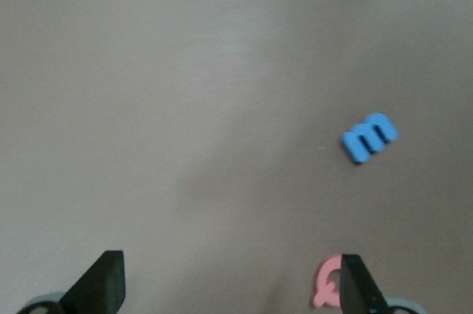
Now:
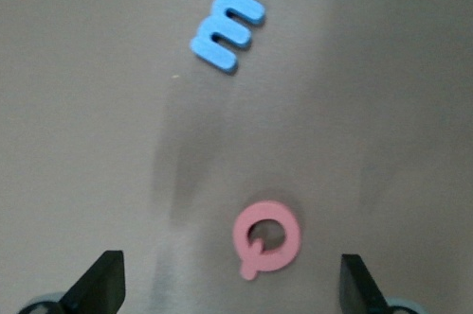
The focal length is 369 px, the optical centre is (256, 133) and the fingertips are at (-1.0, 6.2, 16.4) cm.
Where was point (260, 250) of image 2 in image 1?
[332, 289]
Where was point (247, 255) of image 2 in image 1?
[324, 289]
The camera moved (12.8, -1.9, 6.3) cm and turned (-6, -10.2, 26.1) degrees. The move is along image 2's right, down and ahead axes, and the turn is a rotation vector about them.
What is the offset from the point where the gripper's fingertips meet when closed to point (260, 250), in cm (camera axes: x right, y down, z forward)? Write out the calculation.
In image 1: (332, 289)
Lens distortion: small
With the camera's turn undone = (332, 289) rotated by (6, 10.2, -26.1) degrees = (454, 190)
Parallax in x = 454 - 260 = 194 px
Pixels from centre = 454 - 256 = 198 px
Depth = (focal length * move right - pixels from centre * move ahead) / parallax = (369 * 12.8 - 198 * 6.3) / 194 = (4723.2 - 1247.4) / 194 = 3475.8 / 194 = 17.9 cm
Right of the camera = (x - centre x) * depth / focal length = (260 - 256) * 17.9 / 369 = 0.2 cm
Down from the camera = (y - centre y) * depth / focal length = (250 - 133) * 17.9 / 369 = 5.7 cm
Offset = (right, down, depth) - fingertips = (0.2, 5.7, 17.9) - (-1.0, 6.2, 16.4) = (1.2, -0.5, 1.5) cm
Between the fingers? no
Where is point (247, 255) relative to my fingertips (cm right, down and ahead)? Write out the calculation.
In image 1: (324, 289)
Lens distortion: small
With the camera's turn undone = (324, 289) rotated by (6, 10.2, -26.1) degrees = (446, 193)
Parallax in x = 446 - 247 = 199 px
Pixels from centre = 446 - 256 = 190 px
Depth = (focal length * move right - pixels from centre * move ahead) / parallax = (369 * 12.8 - 190 * 6.3) / 199 = (4723.2 - 1197) / 199 = 3526.2 / 199 = 17.7 cm
Right of the camera = (x - centre x) * depth / focal length = (247 - 256) * 17.7 / 369 = -0.4 cm
Down from the camera = (y - centre y) * depth / focal length = (255 - 133) * 17.7 / 369 = 5.9 cm
Offset = (right, down, depth) - fingertips = (-0.4, 5.9, 17.7) - (-1.0, 6.2, 16.4) = (0.6, -0.3, 1.3) cm
Between the fingers? maybe
